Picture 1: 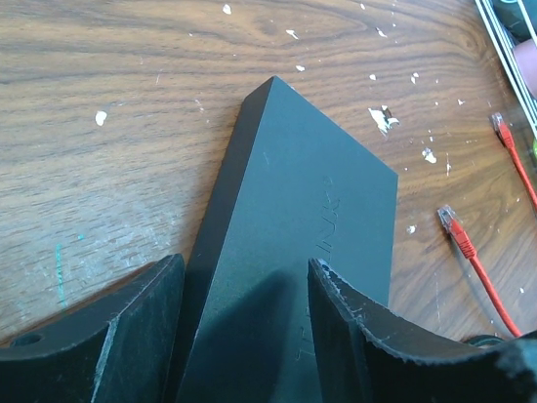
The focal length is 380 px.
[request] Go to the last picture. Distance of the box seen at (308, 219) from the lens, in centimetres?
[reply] 16.9
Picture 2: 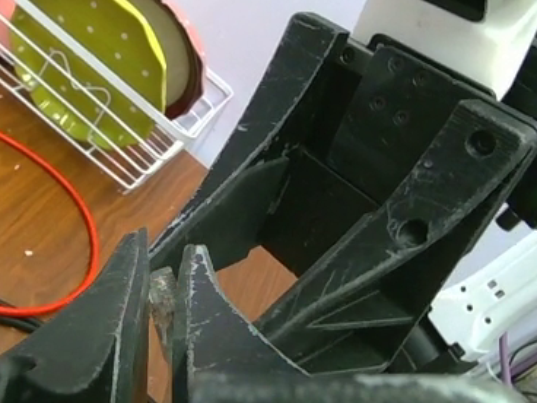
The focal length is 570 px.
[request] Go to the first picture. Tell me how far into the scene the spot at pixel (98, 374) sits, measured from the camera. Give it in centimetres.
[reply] 7.0
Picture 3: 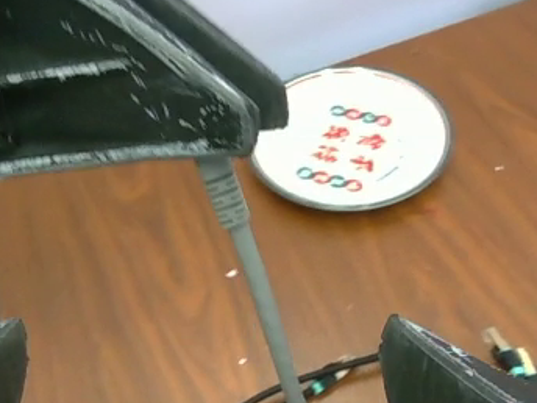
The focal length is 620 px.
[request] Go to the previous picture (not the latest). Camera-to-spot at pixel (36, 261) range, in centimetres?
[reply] 48.3
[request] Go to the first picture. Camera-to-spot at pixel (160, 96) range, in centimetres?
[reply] 16.9
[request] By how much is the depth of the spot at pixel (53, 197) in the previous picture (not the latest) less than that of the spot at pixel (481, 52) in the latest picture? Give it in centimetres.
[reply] 17.5
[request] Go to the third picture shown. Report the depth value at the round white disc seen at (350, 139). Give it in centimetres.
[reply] 64.4
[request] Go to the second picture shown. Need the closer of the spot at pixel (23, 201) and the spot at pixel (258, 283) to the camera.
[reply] spot at pixel (23, 201)
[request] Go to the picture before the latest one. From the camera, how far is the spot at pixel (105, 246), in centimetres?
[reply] 55.9
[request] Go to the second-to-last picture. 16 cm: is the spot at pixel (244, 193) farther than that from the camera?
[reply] Yes
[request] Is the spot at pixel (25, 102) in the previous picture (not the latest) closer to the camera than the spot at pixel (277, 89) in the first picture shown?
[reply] No
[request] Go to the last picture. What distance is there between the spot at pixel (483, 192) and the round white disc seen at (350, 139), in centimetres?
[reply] 13.7
